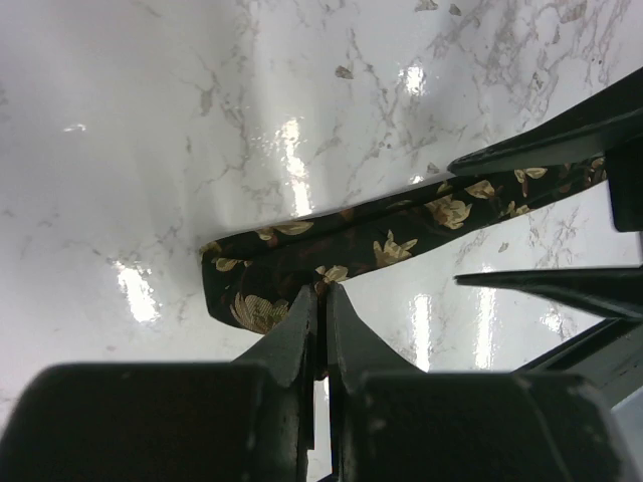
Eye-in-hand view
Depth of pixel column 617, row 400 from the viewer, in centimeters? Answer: The camera is 50.2 centimeters from pixel column 617, row 400.
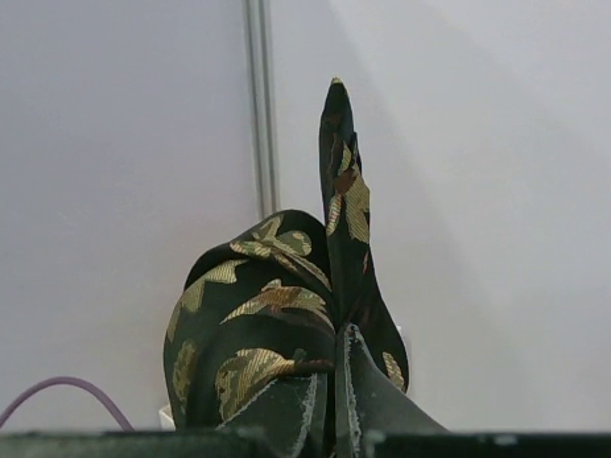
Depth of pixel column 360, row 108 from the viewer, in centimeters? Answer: The camera is 75.8 centimeters from pixel column 360, row 108.
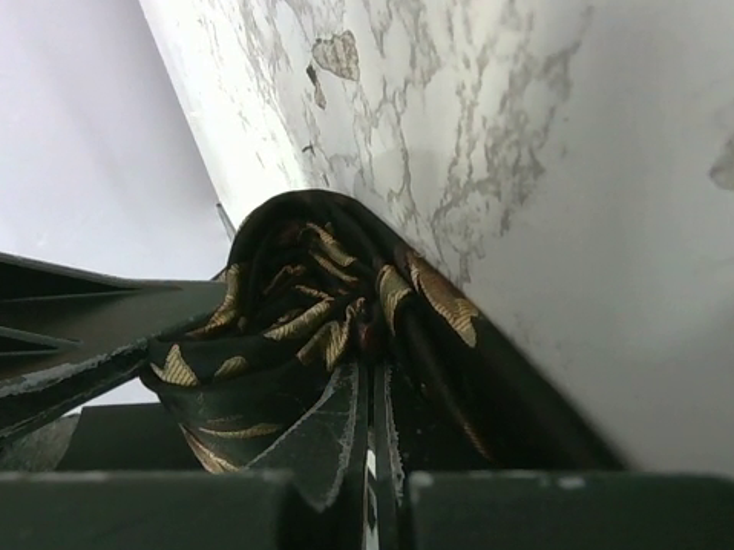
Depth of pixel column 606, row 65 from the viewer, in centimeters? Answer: The camera is 5.1 centimeters from pixel column 606, row 65.
